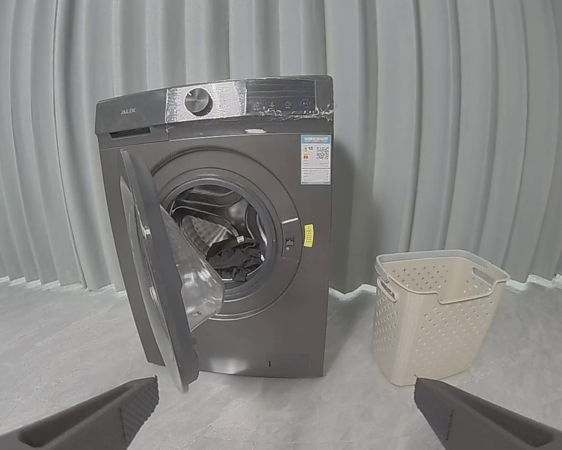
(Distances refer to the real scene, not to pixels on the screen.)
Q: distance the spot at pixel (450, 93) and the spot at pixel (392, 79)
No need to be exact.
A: 10 in.
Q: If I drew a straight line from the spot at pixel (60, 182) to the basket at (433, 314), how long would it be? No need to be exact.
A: 66 in.
